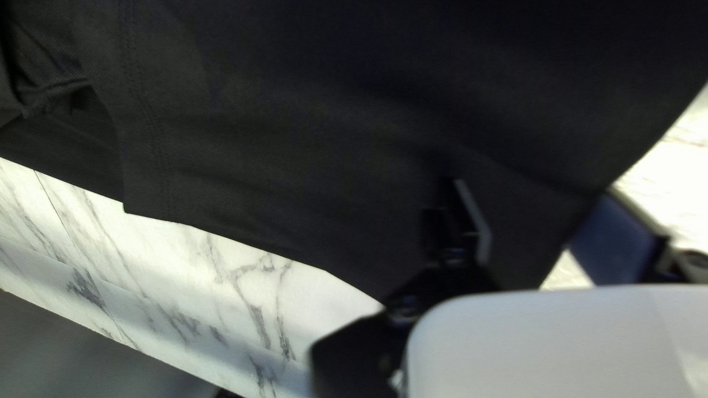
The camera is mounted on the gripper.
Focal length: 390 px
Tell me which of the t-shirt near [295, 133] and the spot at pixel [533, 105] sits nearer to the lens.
spot at pixel [533, 105]
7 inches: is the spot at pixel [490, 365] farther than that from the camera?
No.
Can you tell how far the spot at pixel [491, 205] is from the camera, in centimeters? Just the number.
16.6
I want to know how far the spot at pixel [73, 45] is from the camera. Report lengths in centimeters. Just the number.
17.0
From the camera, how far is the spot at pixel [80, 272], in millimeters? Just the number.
394
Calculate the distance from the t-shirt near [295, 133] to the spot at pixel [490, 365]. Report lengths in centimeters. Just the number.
12.6
